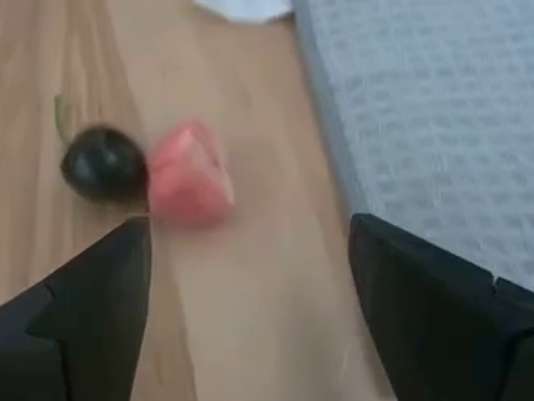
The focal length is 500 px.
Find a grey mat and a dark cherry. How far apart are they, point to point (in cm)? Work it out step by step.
Grey mat: at (511, 85), depth ~ 16.1 cm
Dark cherry: at (105, 161), depth ~ 14.8 cm
Offset across the image ~ 13.1 cm
Depth offset = 16.1 - 14.8 = 1.3 cm
Straight-line distance = sqrt(offset across the image**2 + depth offset**2) = sqrt(13.1**2 + 1.3**2) = 13.2 cm
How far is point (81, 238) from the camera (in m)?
0.16
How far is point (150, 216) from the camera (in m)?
0.16
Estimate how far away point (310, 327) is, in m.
0.14
